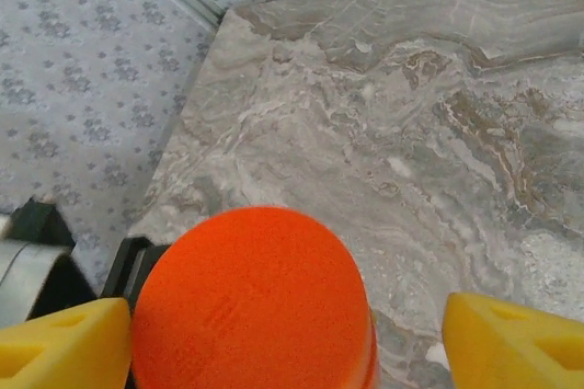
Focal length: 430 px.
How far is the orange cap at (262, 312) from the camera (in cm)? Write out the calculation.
True size ~ 4.7 cm
Edges: (135, 312), (369, 312)
Size in the image = 369 - 135 = 234 px
Depth = focal length * true size / size in the image = 430 * 4.7 / 234 = 8.6 cm
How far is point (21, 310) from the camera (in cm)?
9.2
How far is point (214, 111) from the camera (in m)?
0.693
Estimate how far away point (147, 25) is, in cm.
76.2
